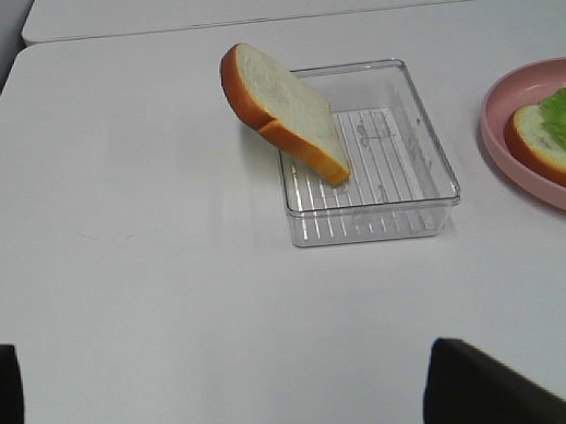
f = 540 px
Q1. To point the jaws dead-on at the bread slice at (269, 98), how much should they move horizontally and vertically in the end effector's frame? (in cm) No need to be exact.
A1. right by 4 cm, then up by 2 cm

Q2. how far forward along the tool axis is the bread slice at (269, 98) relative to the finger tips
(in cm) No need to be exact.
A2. 35 cm

